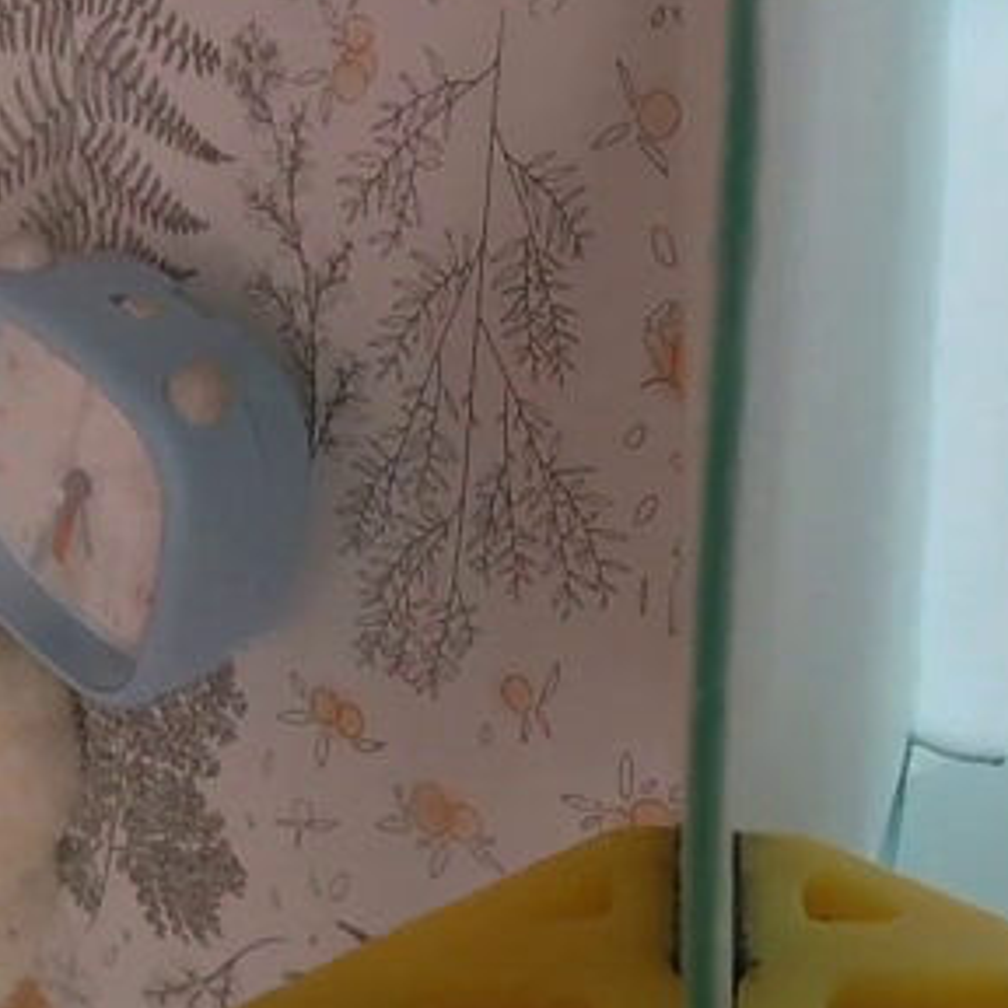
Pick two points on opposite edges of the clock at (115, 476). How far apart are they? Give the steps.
Physical size ~ 10.2 cm
Endpoints: (115, 257), (115, 705)
Size in pixels = 705 - 257 = 448 px
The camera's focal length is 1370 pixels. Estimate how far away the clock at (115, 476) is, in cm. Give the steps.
Distance = focal length * physical size / size in pixels = 1370 * 10.2 / 448 = 31.2 cm
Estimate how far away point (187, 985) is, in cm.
37.9
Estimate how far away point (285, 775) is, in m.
0.347
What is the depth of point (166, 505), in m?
0.280
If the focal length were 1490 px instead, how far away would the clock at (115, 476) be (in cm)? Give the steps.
Distance = focal length * physical size / size in pixels = 1490 * 10.2 / 448 = 33.9 cm
